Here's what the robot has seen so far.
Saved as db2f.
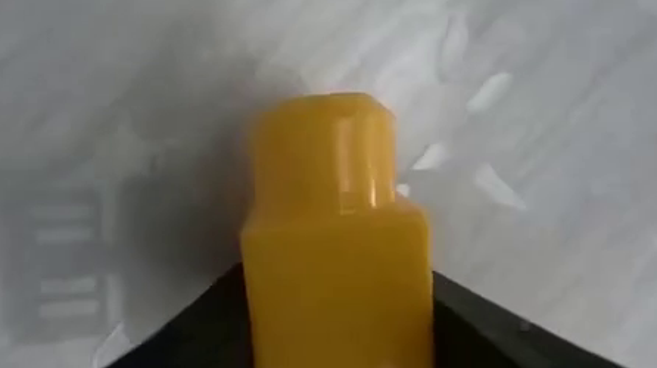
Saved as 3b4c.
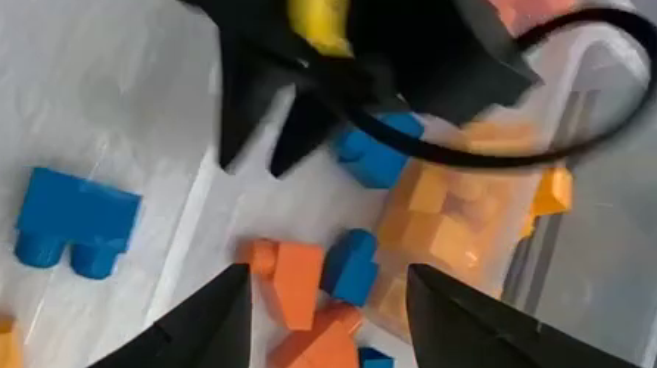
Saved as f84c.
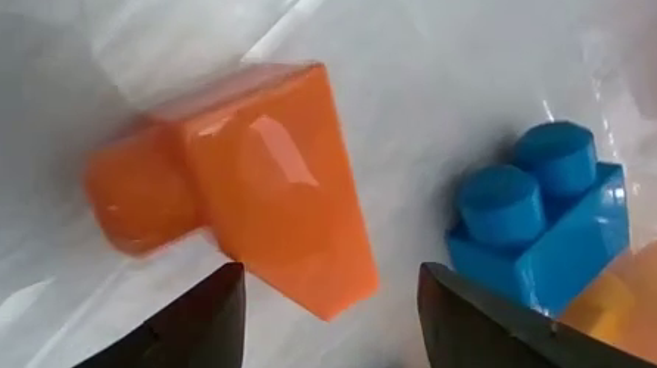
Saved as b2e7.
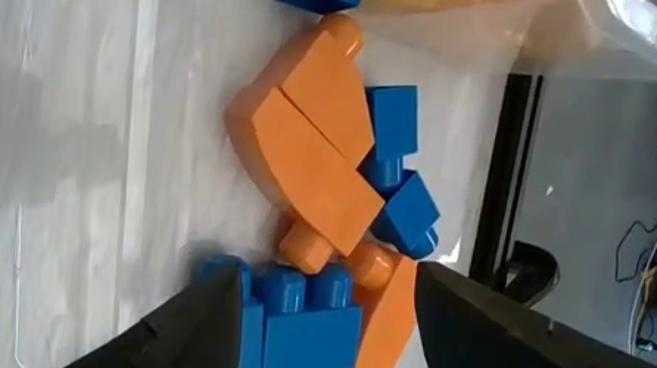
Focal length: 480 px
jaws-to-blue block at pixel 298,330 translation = left 2 mm, down 95 mm, forward 120 mm
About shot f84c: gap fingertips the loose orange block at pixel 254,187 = 29 mm
